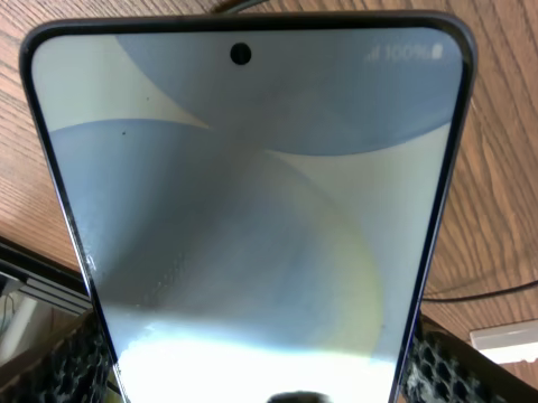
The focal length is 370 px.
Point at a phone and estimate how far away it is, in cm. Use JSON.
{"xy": [251, 133], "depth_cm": 6.5}
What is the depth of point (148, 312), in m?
0.09
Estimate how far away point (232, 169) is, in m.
0.07
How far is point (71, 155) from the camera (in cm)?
7.0
